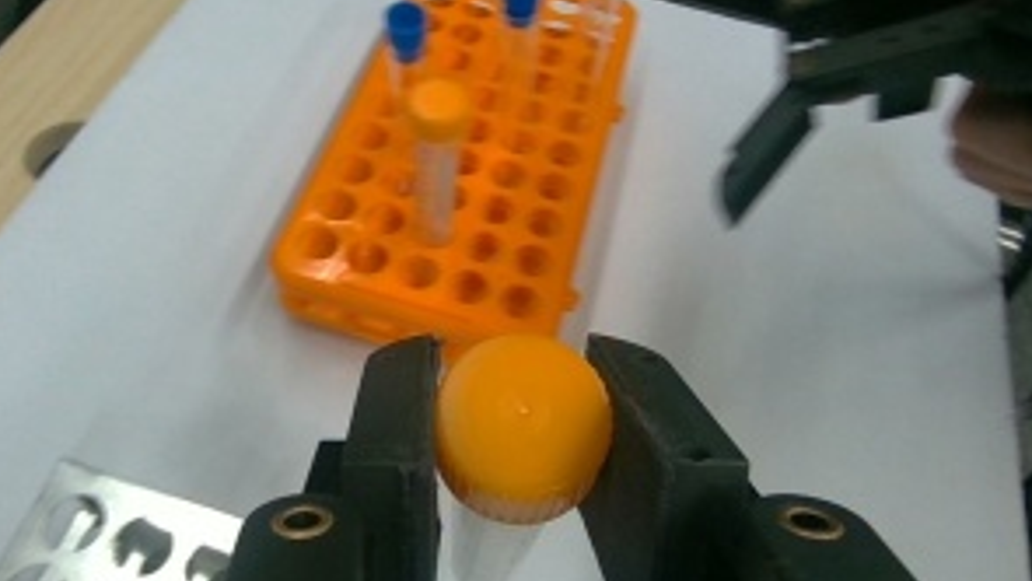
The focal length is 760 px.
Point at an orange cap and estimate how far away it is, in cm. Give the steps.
Pixel: (519, 400)
Endpoints: (524, 337), (524, 523)
Size in the image = 523 − 337 = 186 px
True size ≈ 2.2 cm
Distance from the camera = focal length × true size / size in the image = 760 × 2.2 / 186 = 9.0 cm
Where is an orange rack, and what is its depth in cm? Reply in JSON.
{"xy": [386, 288], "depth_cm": 31.2}
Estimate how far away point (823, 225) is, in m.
0.416
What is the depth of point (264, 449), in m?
0.326
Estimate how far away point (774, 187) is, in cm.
42.6
